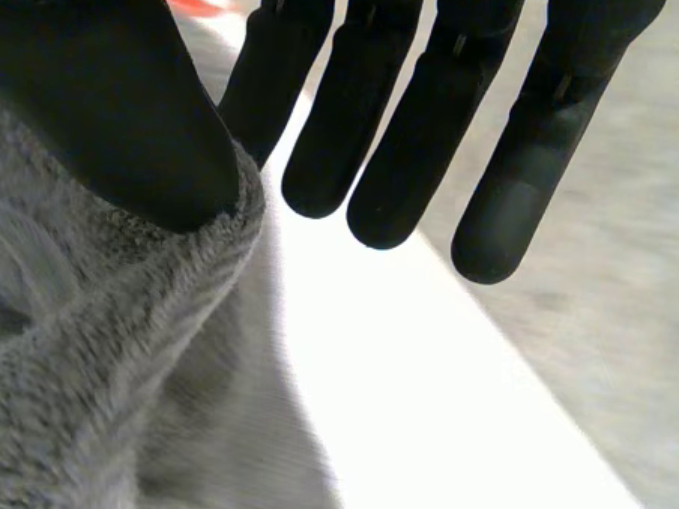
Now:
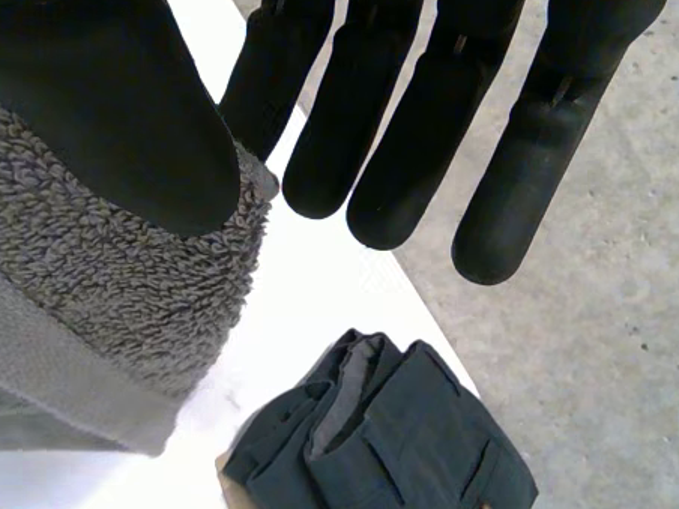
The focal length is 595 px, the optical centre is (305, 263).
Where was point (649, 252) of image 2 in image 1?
out of view
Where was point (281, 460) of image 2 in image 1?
out of view
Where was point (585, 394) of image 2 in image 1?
out of view
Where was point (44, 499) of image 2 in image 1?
out of view
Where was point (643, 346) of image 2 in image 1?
out of view
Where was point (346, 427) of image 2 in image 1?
out of view
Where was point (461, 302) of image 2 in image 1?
out of view
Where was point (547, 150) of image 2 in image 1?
on the gripper
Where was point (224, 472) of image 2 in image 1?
out of view
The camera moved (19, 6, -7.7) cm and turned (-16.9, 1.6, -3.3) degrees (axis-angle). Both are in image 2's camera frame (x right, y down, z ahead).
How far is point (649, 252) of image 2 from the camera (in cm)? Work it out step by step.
Same point in image 1: out of view, so can't triangulate
Depth: about 64.6 cm
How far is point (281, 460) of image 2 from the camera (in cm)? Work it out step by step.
Same point in image 1: out of view, so can't triangulate
Depth: about 36.8 cm
